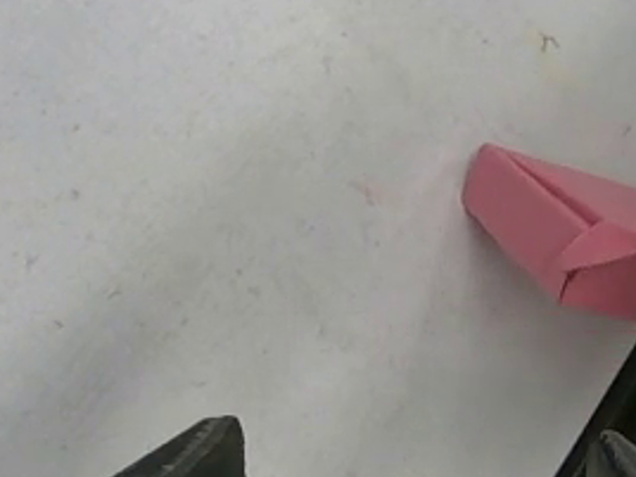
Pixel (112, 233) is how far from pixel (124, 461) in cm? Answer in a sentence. The actual distance between pixel (124, 461) and pixel (112, 233) is close to 6.9 centimeters.
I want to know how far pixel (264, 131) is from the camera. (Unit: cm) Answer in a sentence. From the viewpoint of this photo, pixel (264, 131) is 31.7 centimeters away.
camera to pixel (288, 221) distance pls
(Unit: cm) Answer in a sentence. The depth of pixel (288, 221) is 31.5 centimeters.
